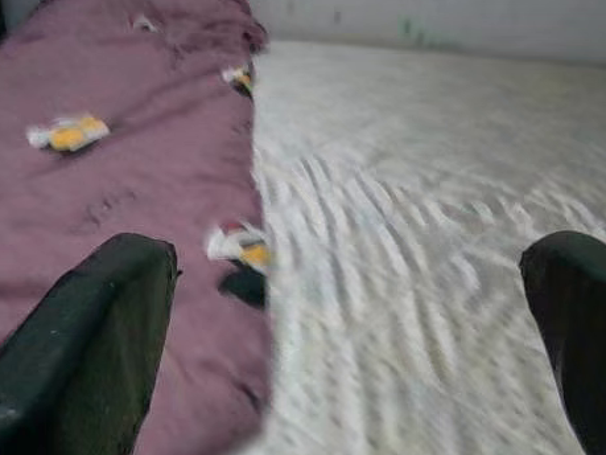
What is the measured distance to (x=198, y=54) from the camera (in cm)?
96.2

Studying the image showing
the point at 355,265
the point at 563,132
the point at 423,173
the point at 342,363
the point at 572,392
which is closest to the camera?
the point at 572,392

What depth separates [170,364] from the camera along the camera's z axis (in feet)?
1.176

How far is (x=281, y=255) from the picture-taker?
20.79 inches

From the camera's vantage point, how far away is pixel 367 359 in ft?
1.381

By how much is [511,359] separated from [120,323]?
16.50 inches

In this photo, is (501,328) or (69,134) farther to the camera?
(69,134)

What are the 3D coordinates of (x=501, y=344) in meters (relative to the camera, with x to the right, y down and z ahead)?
(0.166, 0.098, 0.445)

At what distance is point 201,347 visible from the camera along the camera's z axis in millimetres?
376

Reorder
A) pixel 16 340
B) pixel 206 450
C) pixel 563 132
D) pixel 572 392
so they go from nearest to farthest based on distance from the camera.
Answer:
pixel 16 340
pixel 572 392
pixel 206 450
pixel 563 132

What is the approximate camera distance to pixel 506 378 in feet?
1.359

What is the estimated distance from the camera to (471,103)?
988mm

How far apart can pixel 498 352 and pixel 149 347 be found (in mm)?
403

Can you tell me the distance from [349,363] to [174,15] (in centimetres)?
88.1

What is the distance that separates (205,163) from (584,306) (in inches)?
22.79

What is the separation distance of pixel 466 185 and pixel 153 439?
0.515 m

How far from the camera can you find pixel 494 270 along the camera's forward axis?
535 millimetres

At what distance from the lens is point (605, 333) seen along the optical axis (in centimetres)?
7.6

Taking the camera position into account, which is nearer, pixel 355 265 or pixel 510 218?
pixel 355 265

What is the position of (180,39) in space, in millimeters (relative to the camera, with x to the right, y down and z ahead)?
(-229, -352, 997)

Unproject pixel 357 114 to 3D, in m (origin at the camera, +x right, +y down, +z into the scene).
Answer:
(0.090, -0.187, 0.879)

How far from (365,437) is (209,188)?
32.3 centimetres
